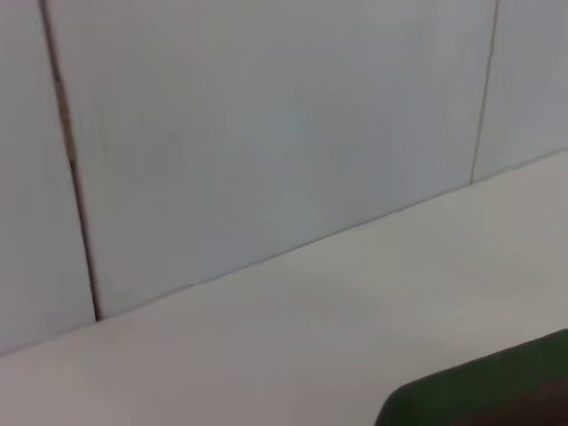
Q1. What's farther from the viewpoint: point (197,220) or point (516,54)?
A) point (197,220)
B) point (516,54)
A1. B

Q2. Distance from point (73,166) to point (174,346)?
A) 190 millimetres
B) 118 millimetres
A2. B

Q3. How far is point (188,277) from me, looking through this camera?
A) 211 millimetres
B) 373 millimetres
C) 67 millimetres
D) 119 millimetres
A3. B

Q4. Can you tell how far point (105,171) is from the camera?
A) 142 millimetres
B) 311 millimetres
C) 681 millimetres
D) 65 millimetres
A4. B

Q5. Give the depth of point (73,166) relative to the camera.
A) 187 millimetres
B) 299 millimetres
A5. B

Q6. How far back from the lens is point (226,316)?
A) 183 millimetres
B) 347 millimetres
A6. B

